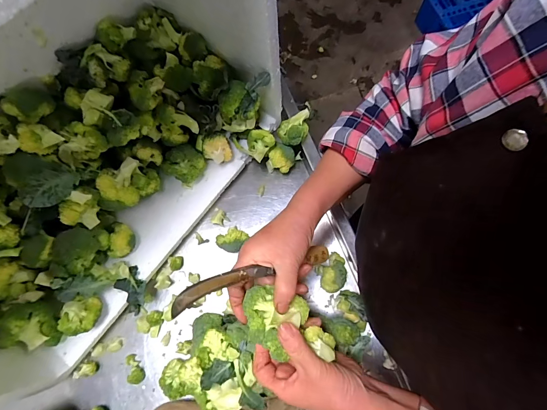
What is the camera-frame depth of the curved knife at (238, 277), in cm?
33.2
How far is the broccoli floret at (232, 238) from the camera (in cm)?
52.2
